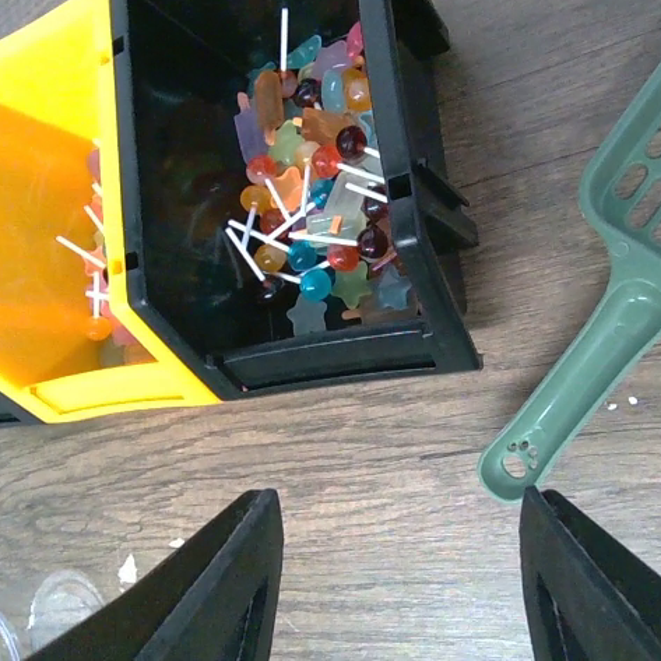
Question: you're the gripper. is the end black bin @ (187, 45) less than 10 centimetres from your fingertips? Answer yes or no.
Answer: no

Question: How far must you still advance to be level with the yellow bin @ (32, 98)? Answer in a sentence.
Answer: The approach depth from the fingertips to the yellow bin @ (32, 98) is about 230 millimetres.

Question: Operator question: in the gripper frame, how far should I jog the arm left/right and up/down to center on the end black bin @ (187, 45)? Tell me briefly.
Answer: The gripper should go 96 millimetres left and 83 millimetres up.

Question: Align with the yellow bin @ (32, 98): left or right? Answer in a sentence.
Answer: With the gripper as reference, the yellow bin @ (32, 98) sits to the left.

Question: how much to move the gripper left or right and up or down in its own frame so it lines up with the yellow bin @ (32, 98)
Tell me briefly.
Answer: It's 191 millimetres left and 60 millimetres up.

